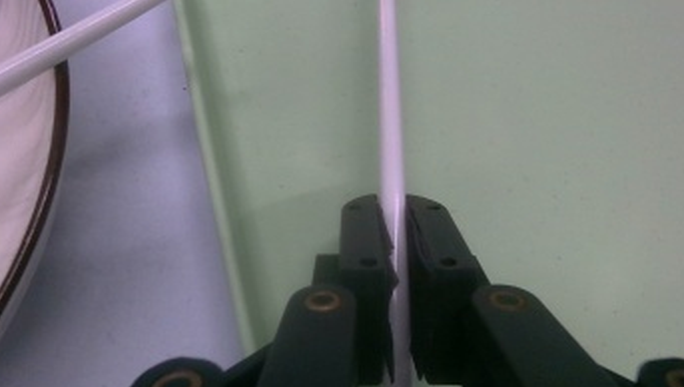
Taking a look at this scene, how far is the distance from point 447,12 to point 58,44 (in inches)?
4.55

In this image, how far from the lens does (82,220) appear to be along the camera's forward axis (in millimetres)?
108

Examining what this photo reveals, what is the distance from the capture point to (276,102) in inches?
4.89

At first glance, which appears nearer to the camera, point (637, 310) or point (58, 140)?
point (58, 140)

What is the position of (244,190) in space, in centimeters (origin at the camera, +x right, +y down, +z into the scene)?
(-2.5, -0.1, 11.3)

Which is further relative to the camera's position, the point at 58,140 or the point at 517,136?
the point at 517,136

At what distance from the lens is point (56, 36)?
0.282 feet

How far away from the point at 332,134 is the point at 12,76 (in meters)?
0.072

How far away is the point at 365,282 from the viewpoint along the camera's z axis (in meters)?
0.074

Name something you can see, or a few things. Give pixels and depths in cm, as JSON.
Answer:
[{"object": "chopstick", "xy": [389, 116], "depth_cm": 12.8}]

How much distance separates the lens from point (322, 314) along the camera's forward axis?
2.59 inches

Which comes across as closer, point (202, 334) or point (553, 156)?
point (202, 334)

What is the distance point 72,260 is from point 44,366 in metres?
0.024

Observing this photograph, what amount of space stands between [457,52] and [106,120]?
108mm

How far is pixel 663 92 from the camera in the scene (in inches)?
6.01

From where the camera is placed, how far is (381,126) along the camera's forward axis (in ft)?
0.416

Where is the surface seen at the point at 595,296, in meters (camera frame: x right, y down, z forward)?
(0.071, 0.029, 0.119)

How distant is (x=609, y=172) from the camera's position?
0.445 ft
